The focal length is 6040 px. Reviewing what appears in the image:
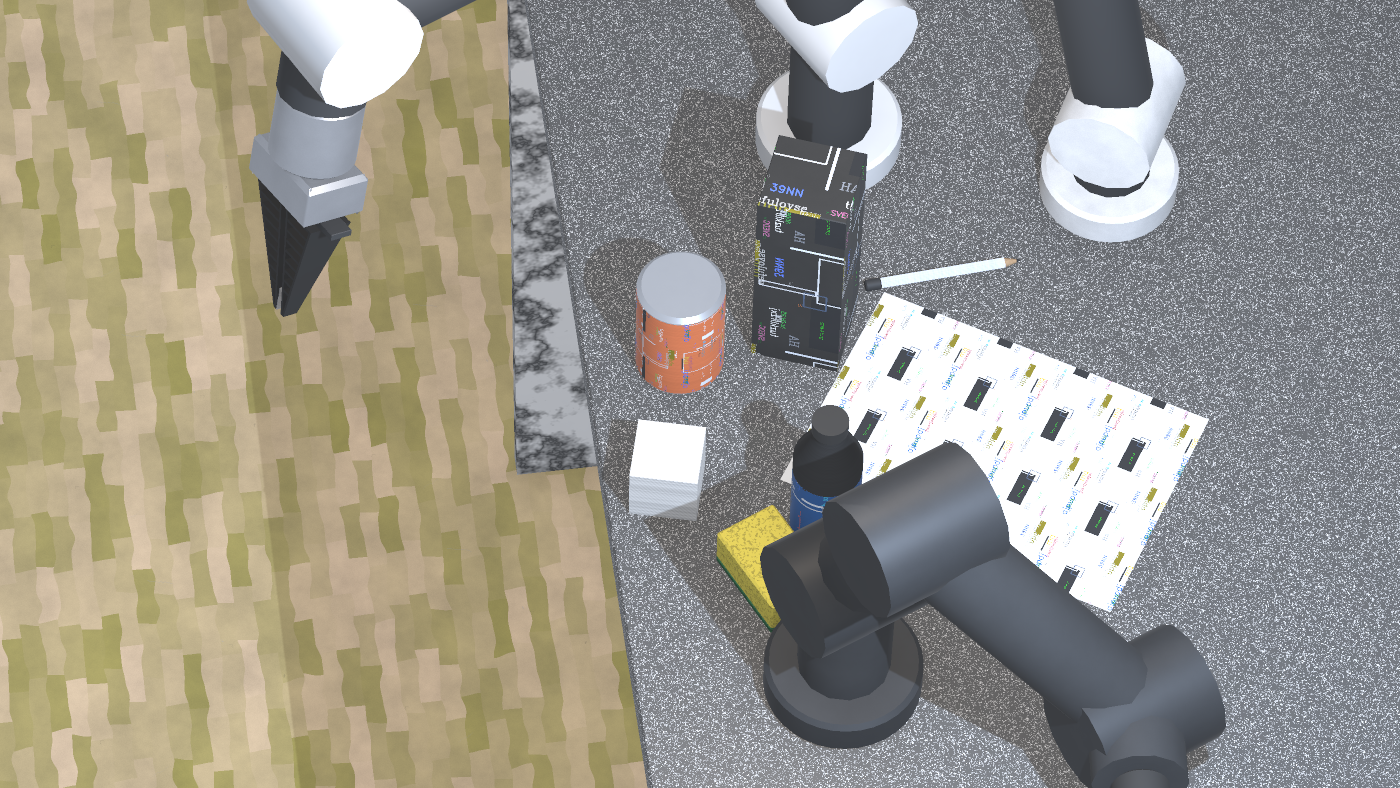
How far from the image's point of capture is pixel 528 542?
5940 mm

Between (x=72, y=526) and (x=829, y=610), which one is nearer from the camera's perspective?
(x=829, y=610)

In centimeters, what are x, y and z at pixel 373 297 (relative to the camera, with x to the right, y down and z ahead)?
(-33.0, -9.7, 610.1)

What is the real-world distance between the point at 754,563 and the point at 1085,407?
33.5cm

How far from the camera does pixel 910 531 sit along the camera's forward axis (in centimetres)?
451.4

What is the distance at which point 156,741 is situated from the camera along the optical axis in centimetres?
580.6

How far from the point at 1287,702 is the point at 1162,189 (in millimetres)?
494

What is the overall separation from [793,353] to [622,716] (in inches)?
34.13

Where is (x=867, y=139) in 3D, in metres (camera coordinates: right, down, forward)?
(0.143, -0.217, 5.149)

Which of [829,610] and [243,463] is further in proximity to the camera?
[243,463]

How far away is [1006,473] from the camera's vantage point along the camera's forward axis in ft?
16.413

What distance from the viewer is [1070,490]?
4994 mm

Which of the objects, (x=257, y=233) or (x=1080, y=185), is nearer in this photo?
(x=1080, y=185)

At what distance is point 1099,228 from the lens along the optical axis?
5116mm

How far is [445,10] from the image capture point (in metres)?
4.669

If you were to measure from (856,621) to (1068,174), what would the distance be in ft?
1.930

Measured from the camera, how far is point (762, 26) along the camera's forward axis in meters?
5.259
